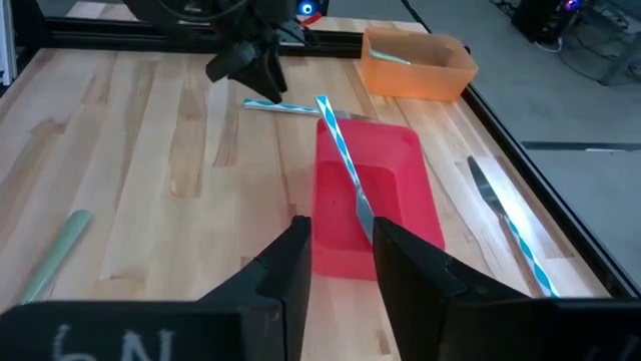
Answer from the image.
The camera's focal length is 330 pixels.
Q1. If this camera image were flipped horizontally once, which side of the green handle @ (76, 222) would the knife @ (488, 196) be on: right or left?
A1. left

Q2. Suppose the image is mirrored so that its top and bottom trade places. Is the green handle @ (76, 222) then on the right or left side?
A2. left

